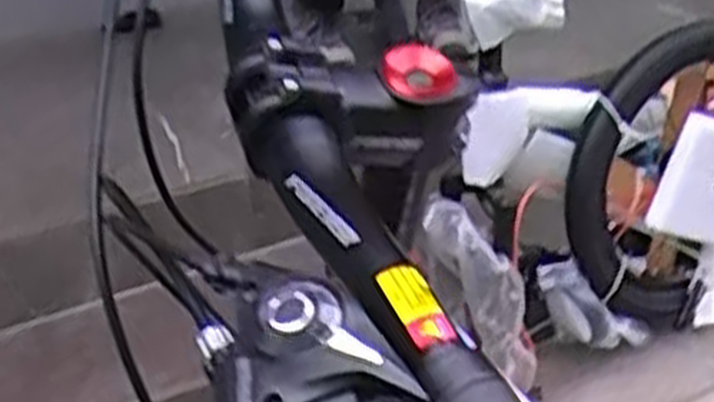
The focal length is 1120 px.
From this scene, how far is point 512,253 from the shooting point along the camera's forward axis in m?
1.409

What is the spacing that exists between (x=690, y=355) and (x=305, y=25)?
0.796m

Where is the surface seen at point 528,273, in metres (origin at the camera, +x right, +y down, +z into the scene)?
(0.227, 0.096, 1.475)

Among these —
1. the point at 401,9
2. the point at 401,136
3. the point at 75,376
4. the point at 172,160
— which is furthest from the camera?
the point at 401,9

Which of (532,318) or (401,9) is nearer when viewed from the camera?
(532,318)

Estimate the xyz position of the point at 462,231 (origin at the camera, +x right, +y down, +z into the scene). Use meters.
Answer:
(0.131, 0.037, 1.387)

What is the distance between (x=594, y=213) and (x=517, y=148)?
0.520 feet

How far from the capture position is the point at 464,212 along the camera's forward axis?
1391mm

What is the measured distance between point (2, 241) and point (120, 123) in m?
1.188

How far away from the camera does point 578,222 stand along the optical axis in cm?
147.7

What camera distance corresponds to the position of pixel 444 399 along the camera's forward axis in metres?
0.322

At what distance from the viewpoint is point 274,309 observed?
346 millimetres

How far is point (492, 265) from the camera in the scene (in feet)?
4.608

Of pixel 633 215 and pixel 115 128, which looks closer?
pixel 115 128

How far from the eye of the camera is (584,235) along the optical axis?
1486 mm

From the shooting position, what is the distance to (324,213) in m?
0.395

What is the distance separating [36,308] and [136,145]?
1.251 m

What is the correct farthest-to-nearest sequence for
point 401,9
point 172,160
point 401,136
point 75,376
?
point 401,9 → point 172,160 → point 75,376 → point 401,136

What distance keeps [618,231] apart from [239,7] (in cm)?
113.9

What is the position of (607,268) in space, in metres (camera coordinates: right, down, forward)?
(0.337, 0.090, 1.500)

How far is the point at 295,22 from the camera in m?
1.832

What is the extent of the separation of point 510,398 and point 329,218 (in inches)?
4.02

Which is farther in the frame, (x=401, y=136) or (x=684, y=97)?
(x=684, y=97)
